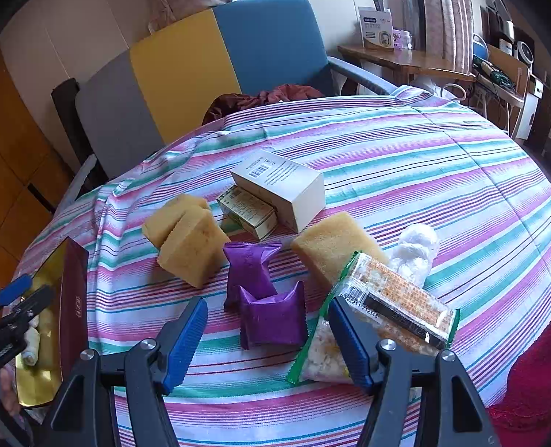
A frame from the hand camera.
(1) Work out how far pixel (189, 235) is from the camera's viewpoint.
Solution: 0.194 m
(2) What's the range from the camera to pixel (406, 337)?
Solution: 0.115 m
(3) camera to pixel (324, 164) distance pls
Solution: 0.303 m
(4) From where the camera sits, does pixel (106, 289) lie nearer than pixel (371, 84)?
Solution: yes
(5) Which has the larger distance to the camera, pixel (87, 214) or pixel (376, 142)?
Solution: pixel (87, 214)
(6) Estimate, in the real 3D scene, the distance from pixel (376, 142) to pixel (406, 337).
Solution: 0.294 m
